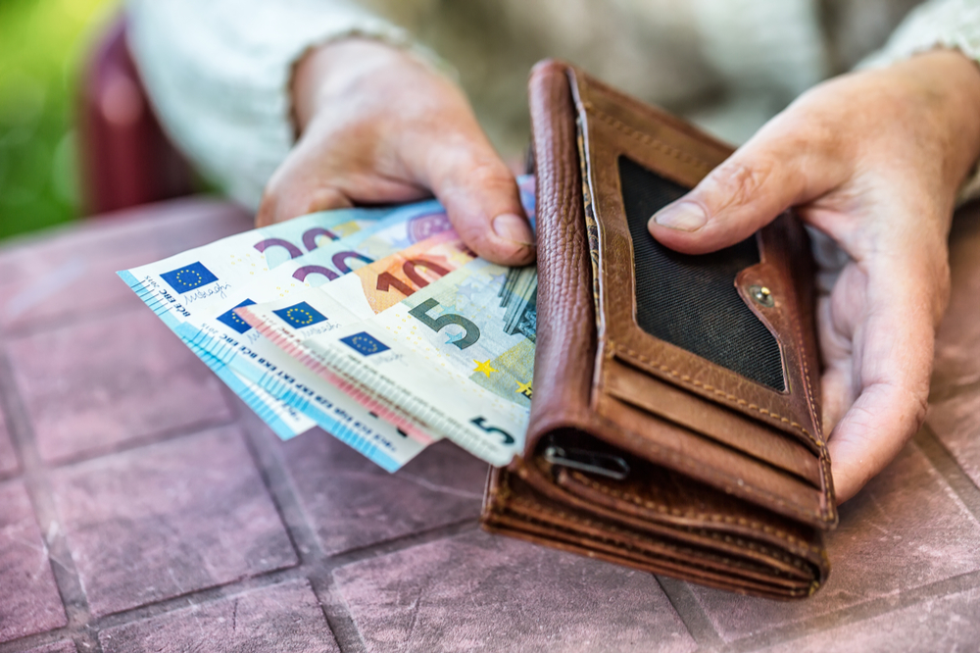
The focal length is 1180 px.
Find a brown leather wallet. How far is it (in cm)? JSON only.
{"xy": [662, 367], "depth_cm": 36.7}
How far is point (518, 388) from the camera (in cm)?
39.7
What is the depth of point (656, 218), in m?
0.423
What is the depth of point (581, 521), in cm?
36.0
